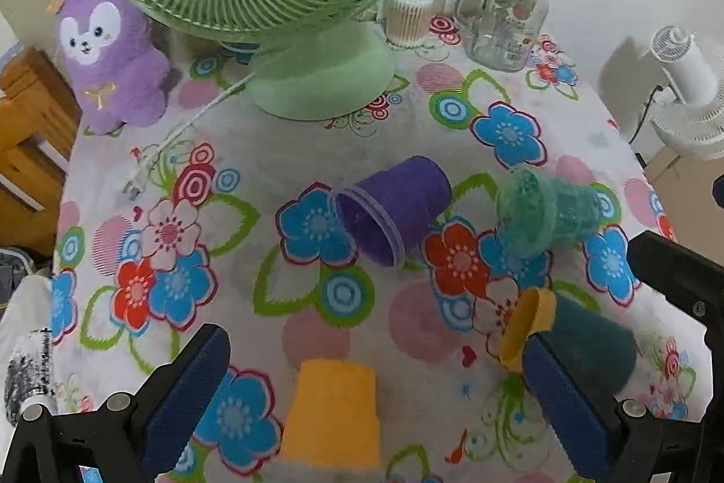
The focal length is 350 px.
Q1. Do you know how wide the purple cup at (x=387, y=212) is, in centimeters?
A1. I'd say 6.1 cm.

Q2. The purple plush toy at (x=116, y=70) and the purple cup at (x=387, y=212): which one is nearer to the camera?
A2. Closer: the purple cup

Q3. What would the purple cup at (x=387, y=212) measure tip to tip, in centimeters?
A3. It measures roughly 8.8 cm.

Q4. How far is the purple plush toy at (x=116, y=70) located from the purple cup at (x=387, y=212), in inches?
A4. Straight line: 13.0 in.

